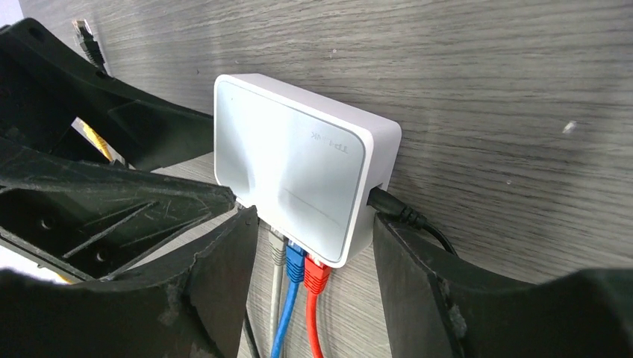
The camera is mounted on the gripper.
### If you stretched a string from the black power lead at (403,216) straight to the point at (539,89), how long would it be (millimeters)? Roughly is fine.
62 millimeters

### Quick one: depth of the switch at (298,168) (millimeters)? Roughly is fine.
143 millimeters

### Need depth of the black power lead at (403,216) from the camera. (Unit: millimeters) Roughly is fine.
128 millimeters

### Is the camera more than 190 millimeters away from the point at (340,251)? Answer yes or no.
No

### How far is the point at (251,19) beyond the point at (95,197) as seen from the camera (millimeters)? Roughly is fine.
31 millimeters

